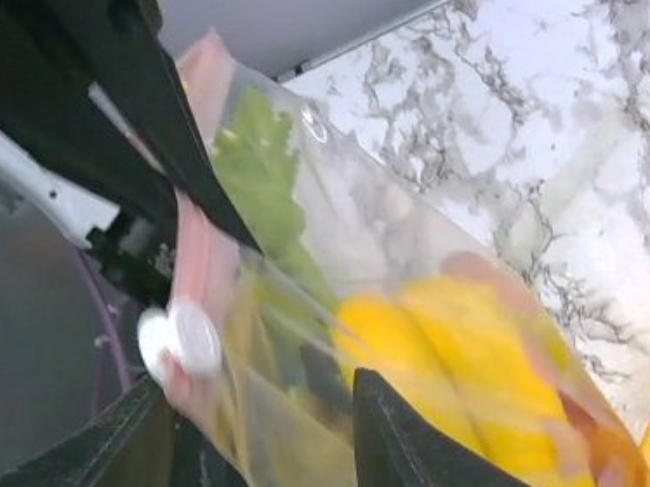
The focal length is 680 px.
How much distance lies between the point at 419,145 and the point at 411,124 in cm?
2.8

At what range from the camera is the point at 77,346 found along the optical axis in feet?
2.117

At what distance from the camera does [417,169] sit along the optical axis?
59.6 cm

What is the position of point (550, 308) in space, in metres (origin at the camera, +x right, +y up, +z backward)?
(0.156, -0.046, -0.480)

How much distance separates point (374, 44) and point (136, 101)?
57.4 centimetres

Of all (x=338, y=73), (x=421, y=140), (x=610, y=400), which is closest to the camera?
(x=610, y=400)

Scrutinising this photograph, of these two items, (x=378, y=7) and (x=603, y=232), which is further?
(x=378, y=7)

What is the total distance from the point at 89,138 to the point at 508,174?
0.440 metres

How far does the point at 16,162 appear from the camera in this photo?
45.3 centimetres

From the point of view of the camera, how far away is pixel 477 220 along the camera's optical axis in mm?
544

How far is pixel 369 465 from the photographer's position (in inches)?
4.33

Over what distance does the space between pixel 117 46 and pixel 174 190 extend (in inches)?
1.57

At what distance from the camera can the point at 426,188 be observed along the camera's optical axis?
58.0 cm

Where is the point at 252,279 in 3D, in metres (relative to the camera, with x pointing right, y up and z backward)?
(-0.020, -0.010, -0.185)

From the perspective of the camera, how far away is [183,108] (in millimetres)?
175

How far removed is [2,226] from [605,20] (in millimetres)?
681

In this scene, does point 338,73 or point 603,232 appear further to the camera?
point 338,73

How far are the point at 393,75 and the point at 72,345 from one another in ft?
1.332

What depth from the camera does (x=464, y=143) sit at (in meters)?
0.591

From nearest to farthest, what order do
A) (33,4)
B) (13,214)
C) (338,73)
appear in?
(33,4) < (338,73) < (13,214)

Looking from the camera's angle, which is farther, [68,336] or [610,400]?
[68,336]

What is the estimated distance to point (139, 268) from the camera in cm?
49.4

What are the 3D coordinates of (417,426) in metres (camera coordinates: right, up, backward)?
(0.014, -0.028, -0.104)
